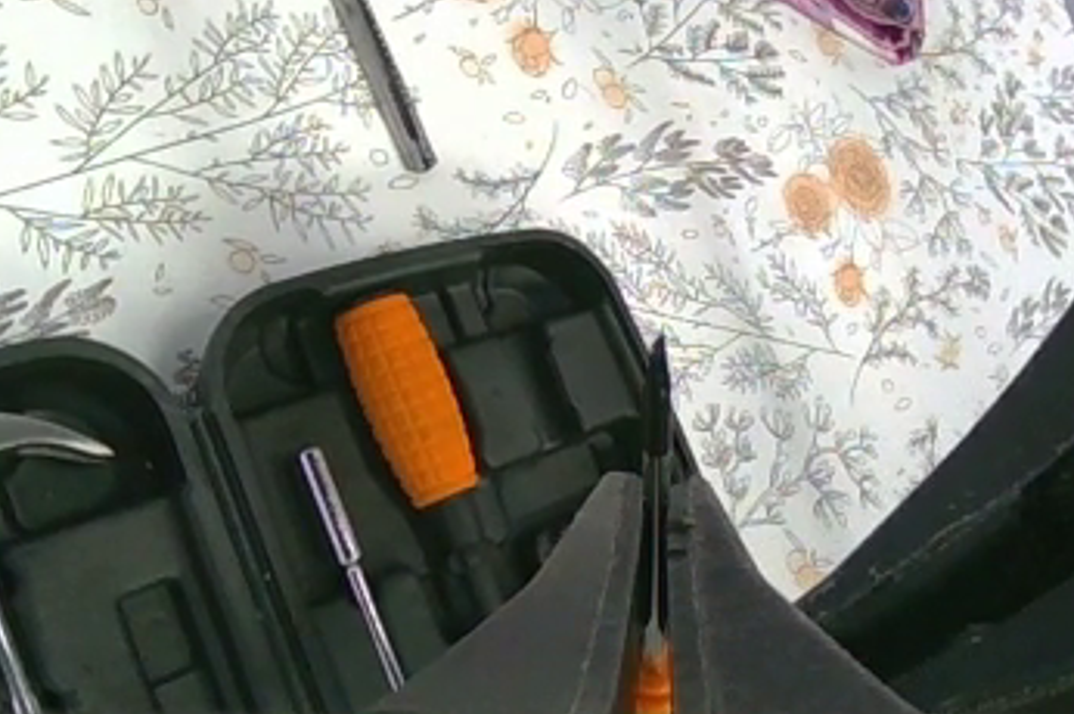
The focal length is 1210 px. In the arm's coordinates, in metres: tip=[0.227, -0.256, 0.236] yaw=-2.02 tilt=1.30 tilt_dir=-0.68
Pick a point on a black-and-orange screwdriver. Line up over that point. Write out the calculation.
Black-and-orange screwdriver: pixel (401, 383)
Where the gripper would land: (146, 639)
Gap right in the picture ≈ 0.059 m
Gap up in the picture ≈ 0.076 m
Picture right, in the arm's axes = (cos(yaw), sin(yaw)) = (cos(-2.02), sin(-2.02)) = (-0.434, -0.901)
Picture up, in the arm's axes = (-sin(yaw), cos(yaw)) = (0.901, -0.434)
Move = gap right × picture right + gap up × picture up = 0.059 × (-0.434, -0.901) + 0.076 × (0.901, -0.434) = (0.043, -0.086) m
New position = tip + move = (0.227, -0.256) + (0.043, -0.086) = (0.270, -0.342) m
Length of the move = √(0.043² + (-0.086)²) = 0.096 m
Lined up already (within 0.02 m)? 0.096 ≥ 0.02, so no
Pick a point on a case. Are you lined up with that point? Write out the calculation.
Case: pixel (172, 585)
Where the gripper would land: (146, 639)
Gap right in the picture ≈ 0.005 m
Gap up in the picture ≈ 0.013 m
Picture right, in the arm's axes = (cos(yaw), sin(yaw)) = (cos(-2.02), sin(-2.02)) = (-0.434, -0.901)
Picture up, in the arm's axes = (-sin(yaw), cos(yaw)) = (0.901, -0.434)
Move = gap right × picture right + gap up × picture up = 0.005 × (-0.434, -0.901) + 0.013 × (0.901, -0.434) = (0.010, -0.010) m
New position = tip + move = (0.227, -0.256) + (0.010, -0.010) = (0.237, -0.266) m
Length of the move = √(0.010² + (-0.010)²) = 0.014 m
Lined up (within 0.02 m)? 0.014 < 0.02, so yes
